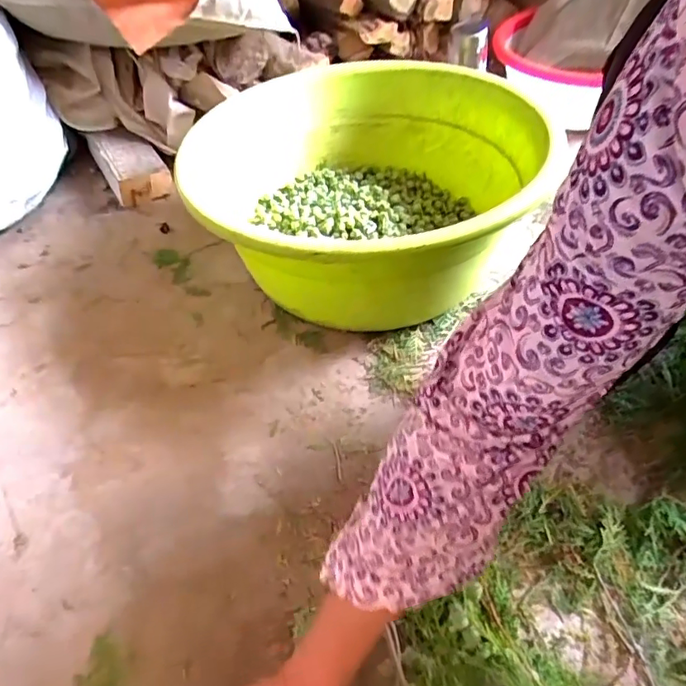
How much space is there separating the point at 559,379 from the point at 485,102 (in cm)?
57.8

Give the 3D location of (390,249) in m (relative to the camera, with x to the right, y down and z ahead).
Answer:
(0.045, -0.088, 0.511)

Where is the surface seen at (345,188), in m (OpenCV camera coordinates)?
(0.004, -0.231, 0.810)

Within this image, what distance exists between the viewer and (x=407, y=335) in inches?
27.12

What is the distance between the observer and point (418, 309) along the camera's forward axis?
2.201 feet

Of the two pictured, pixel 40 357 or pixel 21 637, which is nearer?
pixel 21 637

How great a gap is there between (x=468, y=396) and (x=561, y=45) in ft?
3.008

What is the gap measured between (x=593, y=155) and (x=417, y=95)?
2.099ft

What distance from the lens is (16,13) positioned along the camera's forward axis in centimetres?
75.5

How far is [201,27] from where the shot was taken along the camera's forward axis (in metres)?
0.814

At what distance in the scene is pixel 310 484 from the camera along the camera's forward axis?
1.873ft

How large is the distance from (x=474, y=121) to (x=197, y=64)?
1.561 ft

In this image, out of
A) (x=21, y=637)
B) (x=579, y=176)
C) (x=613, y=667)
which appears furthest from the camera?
(x=21, y=637)

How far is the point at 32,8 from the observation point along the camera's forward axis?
0.734 metres

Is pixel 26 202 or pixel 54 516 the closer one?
pixel 54 516

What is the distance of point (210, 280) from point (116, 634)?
0.475 meters

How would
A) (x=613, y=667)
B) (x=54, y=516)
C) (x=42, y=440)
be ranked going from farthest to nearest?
(x=42, y=440) > (x=54, y=516) > (x=613, y=667)

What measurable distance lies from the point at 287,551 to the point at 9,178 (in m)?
0.699

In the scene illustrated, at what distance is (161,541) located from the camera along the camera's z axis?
536mm

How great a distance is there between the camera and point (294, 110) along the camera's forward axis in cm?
80.9

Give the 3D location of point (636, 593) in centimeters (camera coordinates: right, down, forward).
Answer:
(25.4, 21.7, 46.9)

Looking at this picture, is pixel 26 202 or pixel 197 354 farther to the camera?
pixel 26 202

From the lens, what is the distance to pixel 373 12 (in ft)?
3.282
